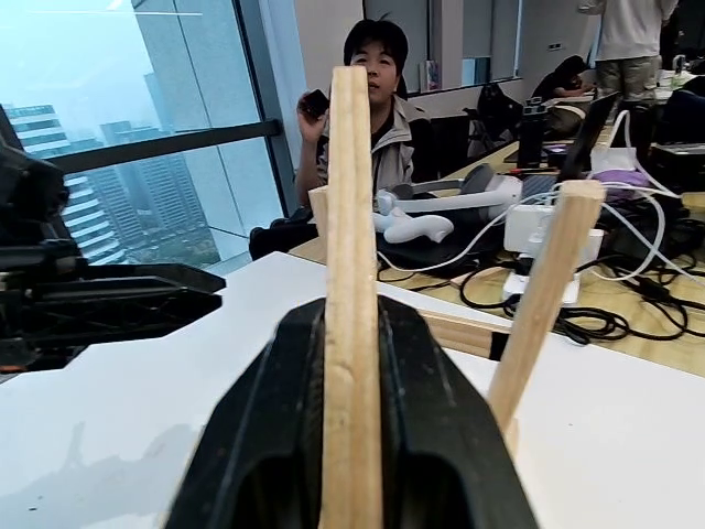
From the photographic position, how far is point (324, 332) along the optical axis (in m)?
0.07

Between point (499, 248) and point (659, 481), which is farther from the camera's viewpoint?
point (499, 248)

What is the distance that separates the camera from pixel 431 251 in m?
0.63

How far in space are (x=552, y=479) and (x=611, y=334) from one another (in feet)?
0.78

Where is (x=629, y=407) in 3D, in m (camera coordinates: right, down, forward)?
(0.269, 0.119, 0.323)

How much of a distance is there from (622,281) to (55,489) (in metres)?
0.75

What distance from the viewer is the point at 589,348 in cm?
39.6

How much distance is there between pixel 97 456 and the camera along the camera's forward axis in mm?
342

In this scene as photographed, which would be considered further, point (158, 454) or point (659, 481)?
point (158, 454)

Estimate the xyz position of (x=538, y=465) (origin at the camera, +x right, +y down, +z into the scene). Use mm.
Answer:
(159, 155, 287)

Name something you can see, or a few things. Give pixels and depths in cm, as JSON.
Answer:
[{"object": "upright wooden stick", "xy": [350, 198], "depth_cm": 9.1}]

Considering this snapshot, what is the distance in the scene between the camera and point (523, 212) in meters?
0.55

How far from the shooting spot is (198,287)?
7.46 inches

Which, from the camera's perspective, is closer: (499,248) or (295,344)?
(295,344)

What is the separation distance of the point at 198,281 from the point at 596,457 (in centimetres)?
34.5

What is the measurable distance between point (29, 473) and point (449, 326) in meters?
0.44

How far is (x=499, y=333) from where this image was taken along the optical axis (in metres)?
0.23

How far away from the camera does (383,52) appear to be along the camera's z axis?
98.6 centimetres
